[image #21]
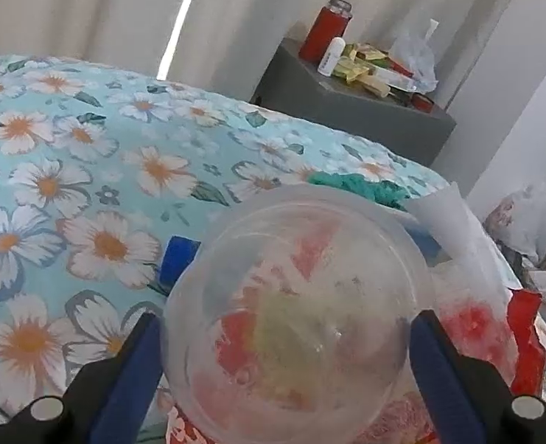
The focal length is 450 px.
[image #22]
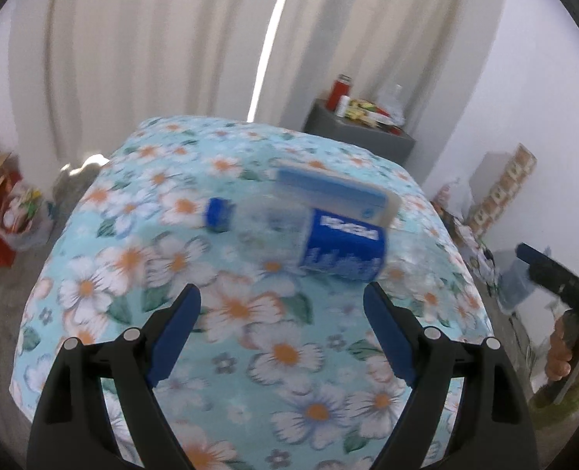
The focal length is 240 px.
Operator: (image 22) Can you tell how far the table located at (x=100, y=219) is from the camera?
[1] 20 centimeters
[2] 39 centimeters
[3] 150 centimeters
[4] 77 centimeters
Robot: 1
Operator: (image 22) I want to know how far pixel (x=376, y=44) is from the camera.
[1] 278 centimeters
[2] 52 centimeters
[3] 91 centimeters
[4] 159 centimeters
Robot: 3
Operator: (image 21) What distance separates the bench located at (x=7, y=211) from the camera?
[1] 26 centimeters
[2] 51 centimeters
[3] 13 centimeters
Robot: 1
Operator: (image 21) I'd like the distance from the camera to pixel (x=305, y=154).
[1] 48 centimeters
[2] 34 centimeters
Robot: 1
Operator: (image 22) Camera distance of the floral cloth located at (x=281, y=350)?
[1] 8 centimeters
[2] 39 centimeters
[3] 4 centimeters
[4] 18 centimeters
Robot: 4
